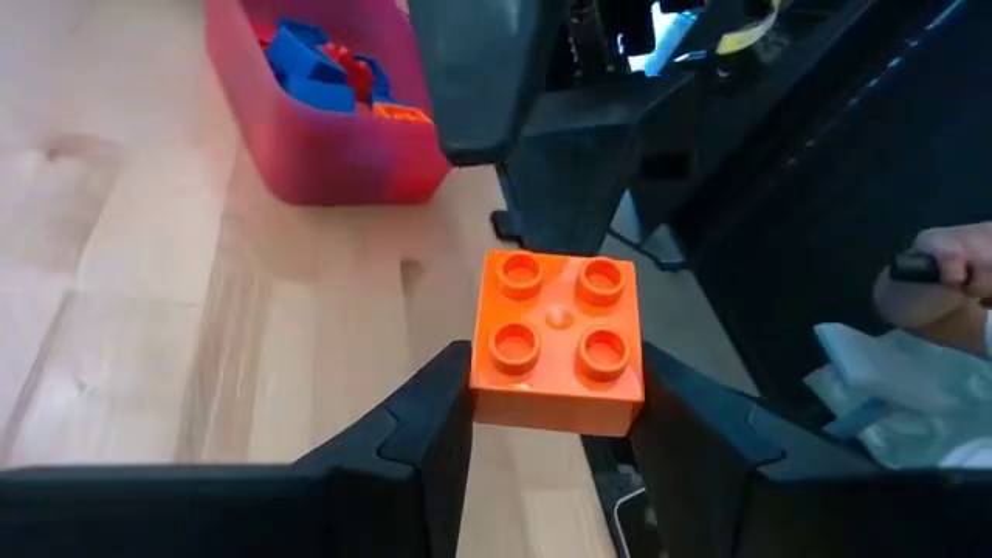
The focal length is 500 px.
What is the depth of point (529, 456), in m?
0.25
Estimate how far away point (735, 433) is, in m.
0.07
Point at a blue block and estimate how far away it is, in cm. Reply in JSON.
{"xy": [326, 95], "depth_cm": 25.5}
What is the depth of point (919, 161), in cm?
153.5
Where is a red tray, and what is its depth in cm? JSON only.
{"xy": [335, 160], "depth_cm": 26.9}
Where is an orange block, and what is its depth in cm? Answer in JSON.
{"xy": [555, 380], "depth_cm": 9.1}
